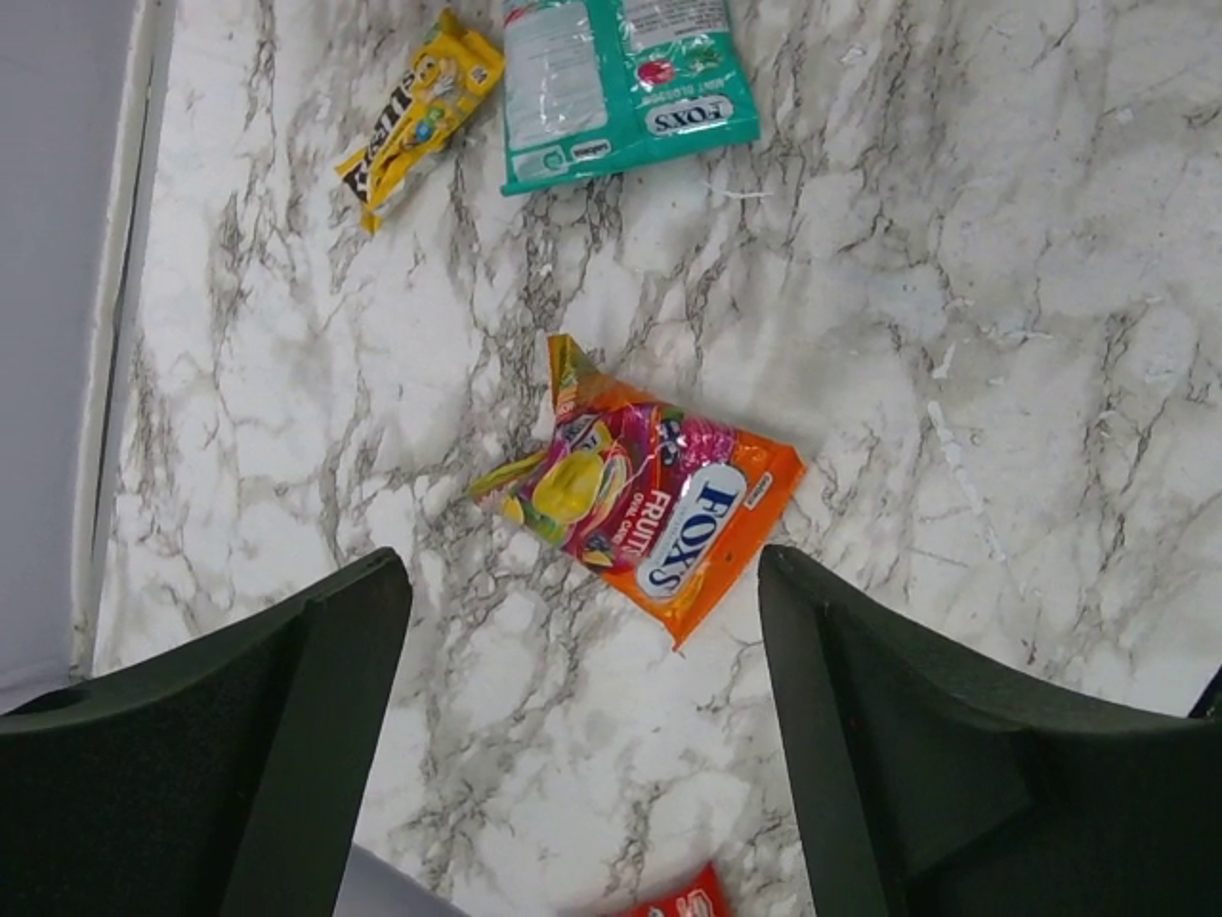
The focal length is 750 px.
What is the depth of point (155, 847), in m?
0.067
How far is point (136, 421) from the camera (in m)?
0.568
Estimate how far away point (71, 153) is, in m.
0.505
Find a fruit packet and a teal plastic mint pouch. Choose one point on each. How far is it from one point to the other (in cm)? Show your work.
Fruit packet: pixel (659, 495), depth ≈ 39.3 cm
Teal plastic mint pouch: pixel (617, 85), depth ≈ 37.1 cm
Offset across the image ≈ 20.6 cm
Depth offset = 39.3 - 37.1 = 2.2 cm
Straight-line distance = sqrt(offset across the image^2 + depth offset^2) = sqrt(20.6^2 + 2.2^2) = 20.7 cm
